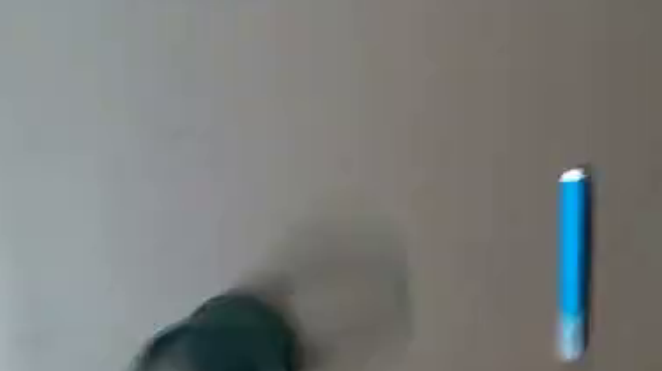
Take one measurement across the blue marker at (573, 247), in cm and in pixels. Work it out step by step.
Actual span ≈ 14.2 cm
Edge pixels: (573, 168), (573, 359)
Span in pixels = 359 − 168 = 191 px
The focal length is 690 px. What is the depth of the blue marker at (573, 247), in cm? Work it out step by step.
Depth = focal length × actual span / span in pixels = 690 × 14.2 / 191 = 51.3 cm
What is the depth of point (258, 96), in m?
0.473
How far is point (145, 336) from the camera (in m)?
0.497
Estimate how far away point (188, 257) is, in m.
0.489
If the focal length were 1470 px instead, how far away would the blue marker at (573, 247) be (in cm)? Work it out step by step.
Depth = focal length × actual span / span in pixels = 1470 × 14.2 / 191 = 109.3 cm
